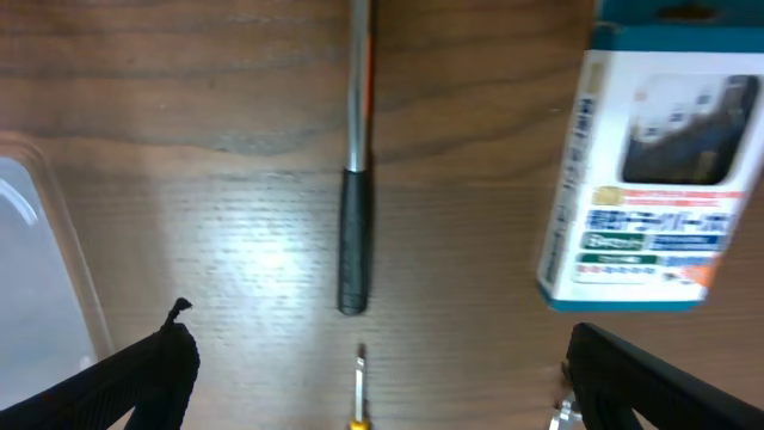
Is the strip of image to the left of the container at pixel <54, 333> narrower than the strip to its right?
yes
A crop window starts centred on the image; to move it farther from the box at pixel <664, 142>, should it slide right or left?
left
